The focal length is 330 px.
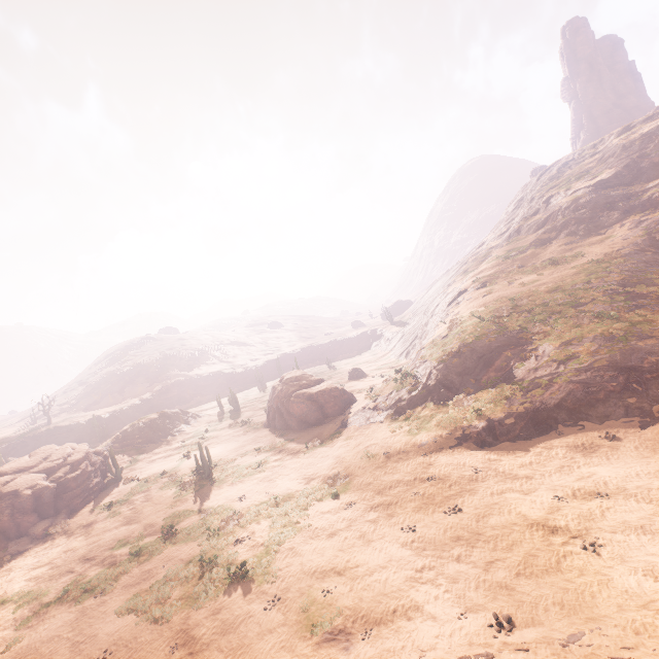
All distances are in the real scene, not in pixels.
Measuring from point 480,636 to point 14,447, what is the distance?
7584 cm

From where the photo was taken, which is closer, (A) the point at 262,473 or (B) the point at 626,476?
(B) the point at 626,476

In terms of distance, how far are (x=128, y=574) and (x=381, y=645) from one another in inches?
571

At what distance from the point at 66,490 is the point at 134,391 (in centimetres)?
4845

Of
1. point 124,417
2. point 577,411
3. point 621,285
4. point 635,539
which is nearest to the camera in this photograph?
point 635,539

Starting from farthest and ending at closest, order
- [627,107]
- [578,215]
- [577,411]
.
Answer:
[627,107] → [578,215] → [577,411]

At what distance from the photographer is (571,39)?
7831 cm

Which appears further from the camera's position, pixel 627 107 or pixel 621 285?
pixel 627 107

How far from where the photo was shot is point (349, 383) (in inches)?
1832

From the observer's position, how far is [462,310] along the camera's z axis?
109ft

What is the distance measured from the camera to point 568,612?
9.22 m

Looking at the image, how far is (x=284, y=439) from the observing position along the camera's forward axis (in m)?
30.8

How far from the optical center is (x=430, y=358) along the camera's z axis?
27.3 metres

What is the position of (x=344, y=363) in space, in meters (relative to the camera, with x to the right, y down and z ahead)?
(2.97, 6.87, 65.62)

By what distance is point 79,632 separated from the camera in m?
13.9

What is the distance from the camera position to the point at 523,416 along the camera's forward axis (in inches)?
758

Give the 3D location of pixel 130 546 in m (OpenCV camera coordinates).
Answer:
(-11.95, 13.00, 19.77)

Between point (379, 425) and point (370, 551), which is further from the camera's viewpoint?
point (379, 425)

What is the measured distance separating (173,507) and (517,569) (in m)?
21.7

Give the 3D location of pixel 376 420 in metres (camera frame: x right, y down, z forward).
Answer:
(3.64, 7.08, 25.59)

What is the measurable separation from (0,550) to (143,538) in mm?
13827

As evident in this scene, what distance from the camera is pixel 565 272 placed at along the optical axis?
30.6 m

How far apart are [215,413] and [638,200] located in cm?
6067
